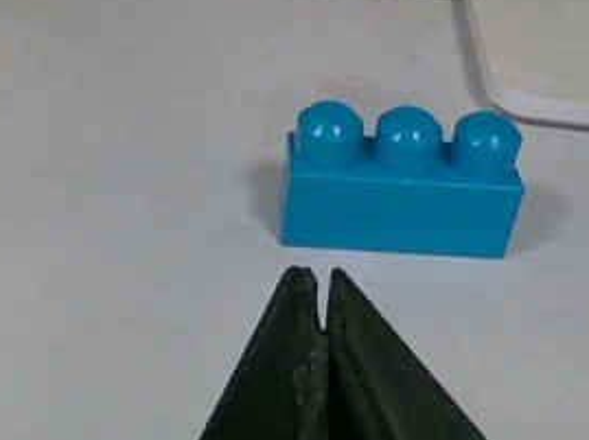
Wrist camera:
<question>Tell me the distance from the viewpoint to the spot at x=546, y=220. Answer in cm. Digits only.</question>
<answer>40.8</answer>
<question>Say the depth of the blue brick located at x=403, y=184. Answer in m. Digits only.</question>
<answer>0.356</answer>
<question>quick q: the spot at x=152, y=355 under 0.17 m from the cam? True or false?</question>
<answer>false</answer>
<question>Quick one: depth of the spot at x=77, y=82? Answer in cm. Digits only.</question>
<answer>46.7</answer>
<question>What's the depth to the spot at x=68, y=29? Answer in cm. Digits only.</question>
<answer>51.3</answer>
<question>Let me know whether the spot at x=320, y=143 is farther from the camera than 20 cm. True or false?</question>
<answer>true</answer>
